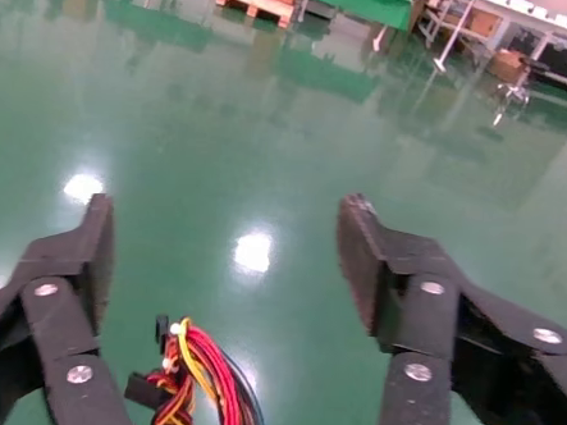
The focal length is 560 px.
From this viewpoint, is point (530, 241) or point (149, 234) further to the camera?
point (530, 241)

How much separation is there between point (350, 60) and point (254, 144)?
10.060ft

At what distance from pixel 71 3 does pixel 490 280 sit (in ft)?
11.808

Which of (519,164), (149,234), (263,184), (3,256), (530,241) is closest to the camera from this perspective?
(3,256)

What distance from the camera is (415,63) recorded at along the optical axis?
7.235m

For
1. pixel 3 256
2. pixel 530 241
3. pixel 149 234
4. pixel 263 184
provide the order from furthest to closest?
pixel 530 241 → pixel 263 184 → pixel 149 234 → pixel 3 256

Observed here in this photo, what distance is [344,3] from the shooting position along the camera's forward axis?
667.8 centimetres

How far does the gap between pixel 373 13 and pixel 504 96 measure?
217.7 centimetres

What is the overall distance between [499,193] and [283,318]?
2.798m

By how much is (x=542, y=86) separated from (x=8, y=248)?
30.650 ft

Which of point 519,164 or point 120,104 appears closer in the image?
point 120,104

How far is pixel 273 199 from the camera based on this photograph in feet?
9.492

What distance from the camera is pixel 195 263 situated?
2.189 metres

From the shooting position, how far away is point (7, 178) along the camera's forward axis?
2.092 meters

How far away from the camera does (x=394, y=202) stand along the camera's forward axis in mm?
3491

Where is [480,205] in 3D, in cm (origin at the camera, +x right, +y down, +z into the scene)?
(131.4, -5.2, 407.4)

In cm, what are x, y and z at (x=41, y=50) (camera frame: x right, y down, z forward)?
(-149.6, -100.7, 324.6)

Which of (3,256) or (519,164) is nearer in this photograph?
(3,256)

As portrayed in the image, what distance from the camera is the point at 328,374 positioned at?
2.022 meters

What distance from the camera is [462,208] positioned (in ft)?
12.716

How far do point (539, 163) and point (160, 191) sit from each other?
4265mm

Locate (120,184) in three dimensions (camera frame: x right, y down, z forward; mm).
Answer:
(-724, -122, 2404)

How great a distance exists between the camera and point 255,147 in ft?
10.902
